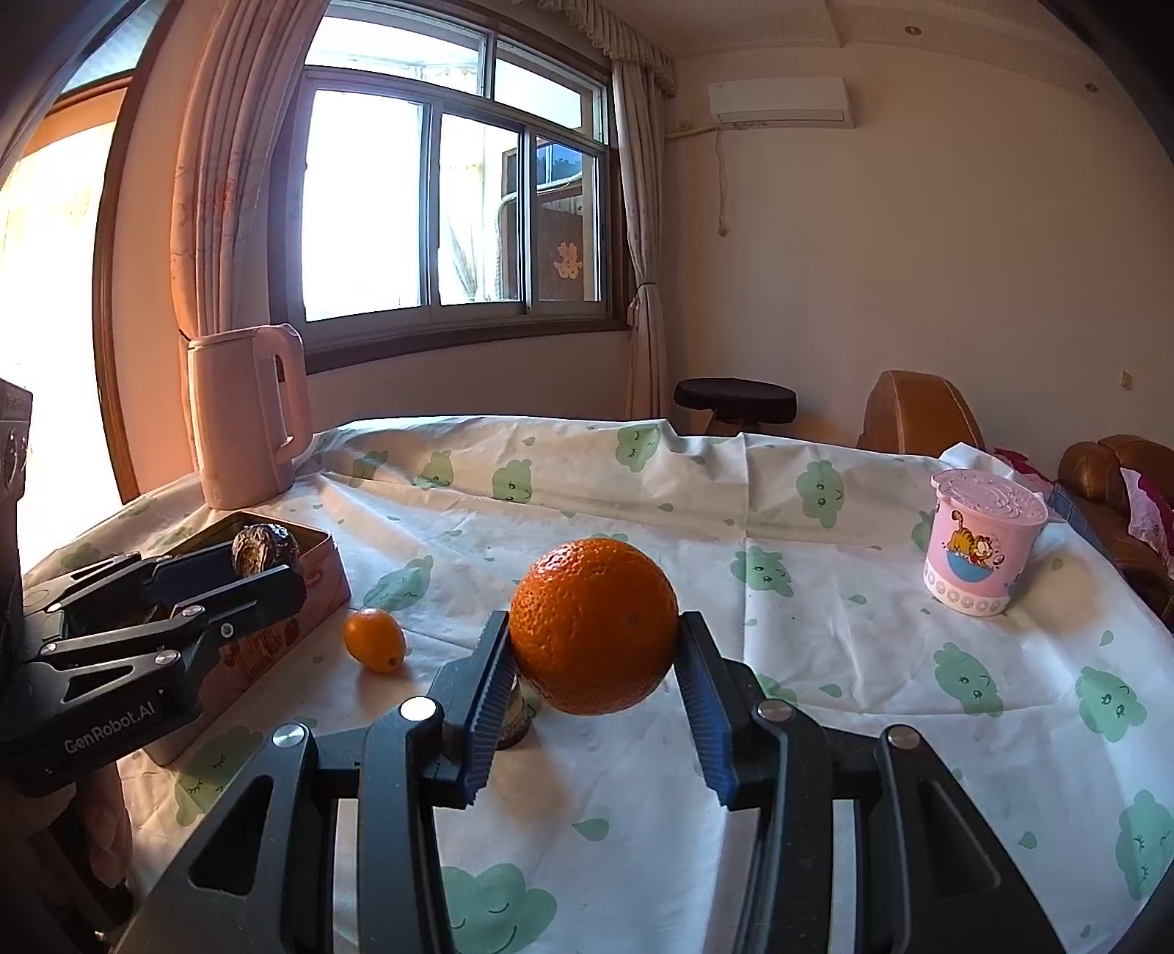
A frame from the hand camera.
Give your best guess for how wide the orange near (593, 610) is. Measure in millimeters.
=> 41
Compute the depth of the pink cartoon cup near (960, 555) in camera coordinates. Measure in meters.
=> 0.236
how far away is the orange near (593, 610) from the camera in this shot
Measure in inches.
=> 4.0
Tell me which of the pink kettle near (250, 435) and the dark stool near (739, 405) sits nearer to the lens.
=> pink kettle
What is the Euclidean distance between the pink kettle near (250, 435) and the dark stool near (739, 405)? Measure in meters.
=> 1.850
